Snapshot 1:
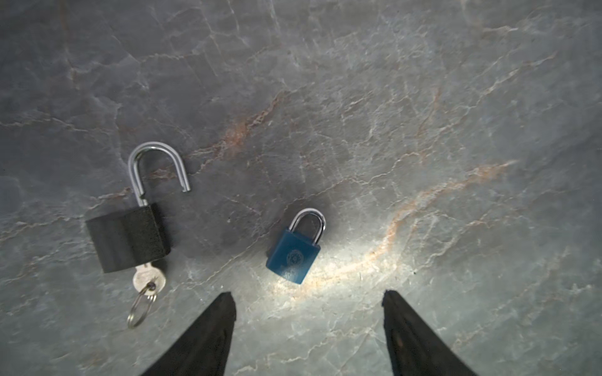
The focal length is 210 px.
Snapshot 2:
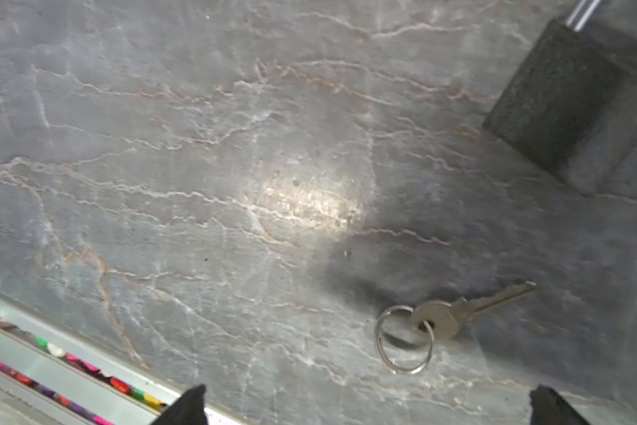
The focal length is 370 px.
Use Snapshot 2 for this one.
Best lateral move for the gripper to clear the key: left.
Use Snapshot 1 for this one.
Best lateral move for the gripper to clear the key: right.
